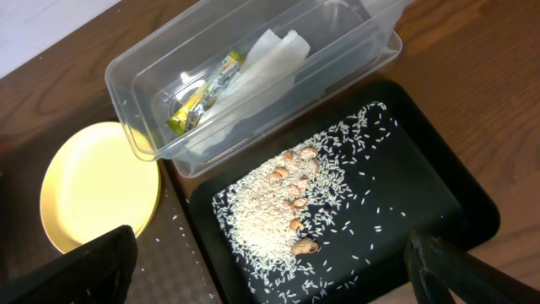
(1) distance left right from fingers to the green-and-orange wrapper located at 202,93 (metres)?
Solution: 0.085 left
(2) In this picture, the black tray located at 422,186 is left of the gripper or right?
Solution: right
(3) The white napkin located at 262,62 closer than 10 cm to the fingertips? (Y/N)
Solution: N
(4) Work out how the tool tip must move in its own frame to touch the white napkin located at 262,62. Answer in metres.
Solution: 0.008 left, 0.029 up, 0.287 forward
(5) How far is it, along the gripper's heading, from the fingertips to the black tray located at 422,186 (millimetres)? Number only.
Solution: 185
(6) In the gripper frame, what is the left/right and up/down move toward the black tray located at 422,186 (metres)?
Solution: 0.168 right, 0.088 down
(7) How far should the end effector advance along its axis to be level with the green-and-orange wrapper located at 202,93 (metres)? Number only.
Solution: 0.278
